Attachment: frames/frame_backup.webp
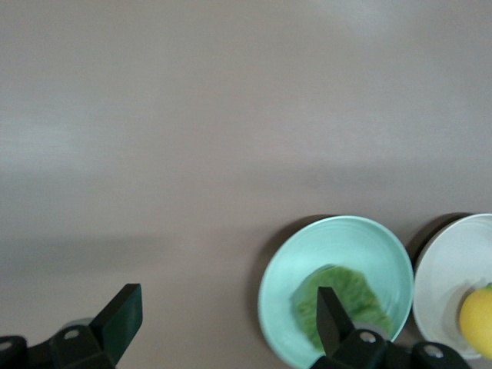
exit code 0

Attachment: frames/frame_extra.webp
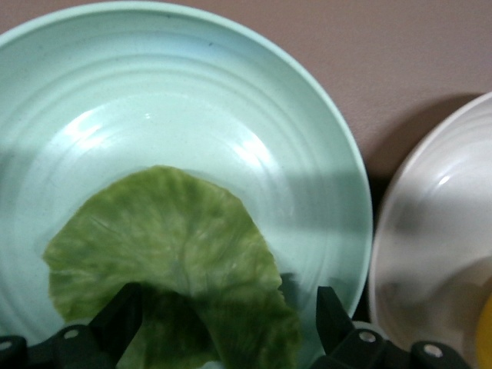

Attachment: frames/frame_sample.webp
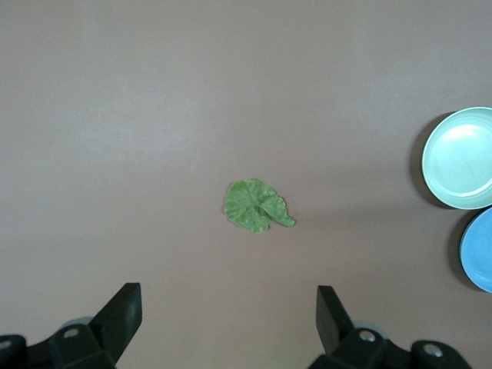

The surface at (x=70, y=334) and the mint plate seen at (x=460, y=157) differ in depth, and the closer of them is the surface at (x=70, y=334).
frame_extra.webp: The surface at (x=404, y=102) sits 16.4 centimeters from the camera.
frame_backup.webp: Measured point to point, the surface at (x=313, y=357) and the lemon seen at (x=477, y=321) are 20.5 centimeters apart.
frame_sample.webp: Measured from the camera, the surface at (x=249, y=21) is 56.1 centimeters away.
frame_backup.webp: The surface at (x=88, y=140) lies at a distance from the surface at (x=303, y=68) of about 25.8 centimeters.
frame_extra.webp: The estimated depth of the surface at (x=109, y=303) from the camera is 12.8 centimeters.
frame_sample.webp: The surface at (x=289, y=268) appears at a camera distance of 62.1 centimeters.
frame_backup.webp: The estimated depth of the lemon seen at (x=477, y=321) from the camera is 36.2 centimeters.
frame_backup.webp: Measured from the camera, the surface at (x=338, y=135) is 36.7 centimeters away.
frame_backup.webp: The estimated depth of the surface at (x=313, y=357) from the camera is 36.3 centimeters.
